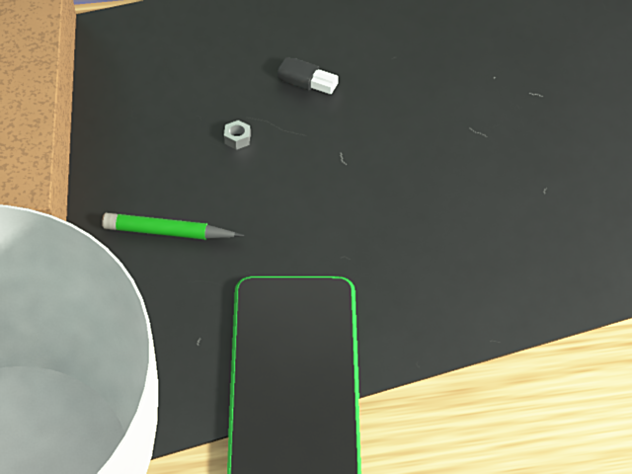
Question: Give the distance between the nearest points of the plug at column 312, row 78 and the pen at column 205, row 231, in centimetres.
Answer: 13.2 cm

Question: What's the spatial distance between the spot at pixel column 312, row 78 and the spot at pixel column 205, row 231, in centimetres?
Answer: 14.6 cm

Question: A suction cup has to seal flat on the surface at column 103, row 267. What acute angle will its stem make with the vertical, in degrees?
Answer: 88 degrees

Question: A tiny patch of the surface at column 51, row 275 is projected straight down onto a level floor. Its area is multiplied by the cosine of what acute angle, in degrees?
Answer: 83 degrees

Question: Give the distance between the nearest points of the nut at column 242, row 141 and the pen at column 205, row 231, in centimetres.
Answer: 6.8 cm

